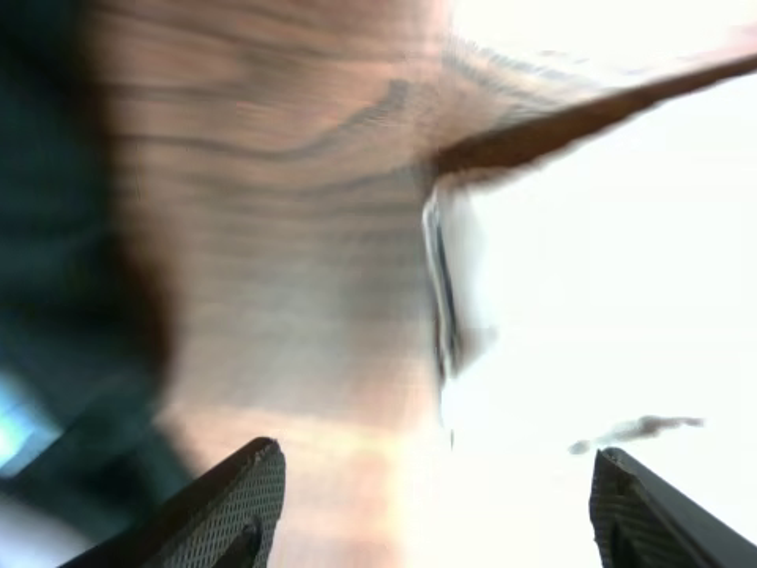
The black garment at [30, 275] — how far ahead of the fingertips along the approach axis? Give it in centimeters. 3.6 centimeters from the fingertips.
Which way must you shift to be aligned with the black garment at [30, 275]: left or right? The black garment at [30, 275]? left.
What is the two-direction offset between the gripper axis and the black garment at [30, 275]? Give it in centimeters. You'd move 9.5 centimeters to the left and 2.2 centimeters up.
